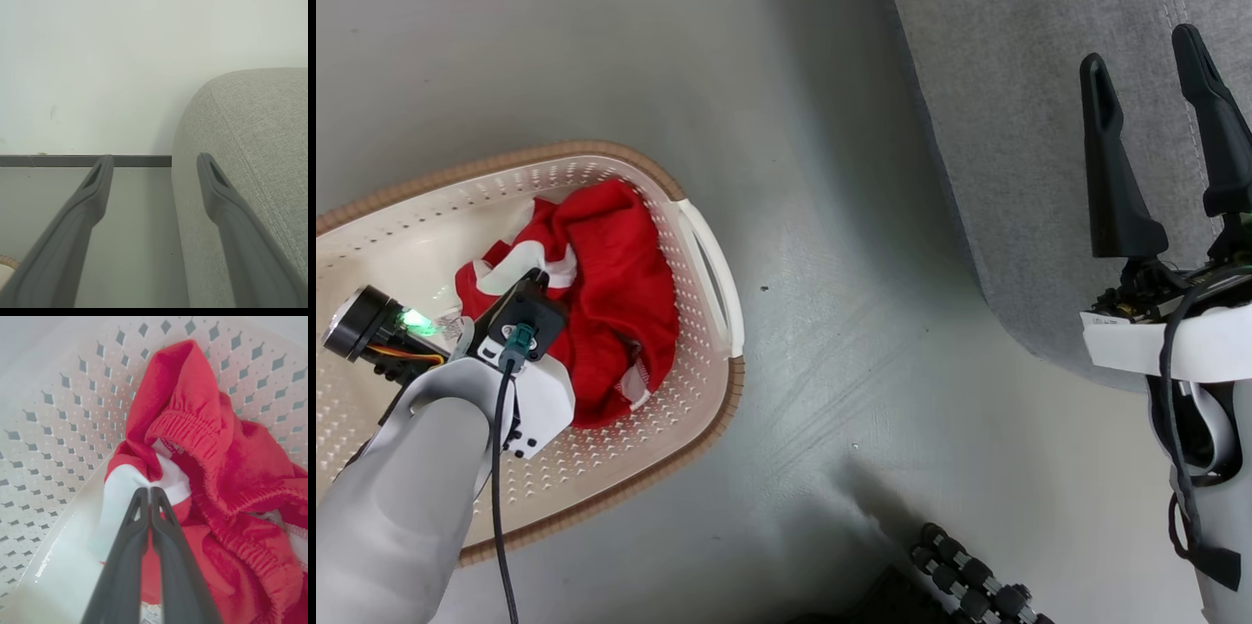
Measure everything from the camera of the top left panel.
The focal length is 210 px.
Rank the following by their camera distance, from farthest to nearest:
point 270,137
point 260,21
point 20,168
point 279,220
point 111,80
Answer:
point 20,168, point 111,80, point 260,21, point 270,137, point 279,220

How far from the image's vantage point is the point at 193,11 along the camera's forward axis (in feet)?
1.13

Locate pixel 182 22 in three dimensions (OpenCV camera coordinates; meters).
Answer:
(0.048, -0.223, 0.355)

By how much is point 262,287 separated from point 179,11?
1.297 ft

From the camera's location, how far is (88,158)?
1.923 ft

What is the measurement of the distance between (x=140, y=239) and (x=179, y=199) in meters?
0.18

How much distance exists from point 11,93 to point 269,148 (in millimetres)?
495

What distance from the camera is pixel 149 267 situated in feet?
1.42

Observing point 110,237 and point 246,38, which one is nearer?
point 246,38

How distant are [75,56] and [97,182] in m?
0.38

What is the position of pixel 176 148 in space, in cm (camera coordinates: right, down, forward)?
(4.1, -0.9, 38.5)

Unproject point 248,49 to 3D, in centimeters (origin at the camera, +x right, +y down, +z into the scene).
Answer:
(17.5, -19.3, 39.1)

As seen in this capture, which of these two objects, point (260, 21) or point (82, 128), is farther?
point (82, 128)

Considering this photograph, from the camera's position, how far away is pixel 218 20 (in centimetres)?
35.5

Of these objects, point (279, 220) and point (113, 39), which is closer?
point (279, 220)

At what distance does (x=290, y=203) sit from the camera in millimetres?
160

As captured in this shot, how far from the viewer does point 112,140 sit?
0.54 metres

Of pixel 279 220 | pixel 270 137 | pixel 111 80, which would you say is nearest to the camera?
pixel 279 220

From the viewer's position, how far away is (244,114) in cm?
23.9

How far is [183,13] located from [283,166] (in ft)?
0.98

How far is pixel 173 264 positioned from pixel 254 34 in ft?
1.52

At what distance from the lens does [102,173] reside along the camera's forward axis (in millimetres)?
89

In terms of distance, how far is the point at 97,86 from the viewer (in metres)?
0.43
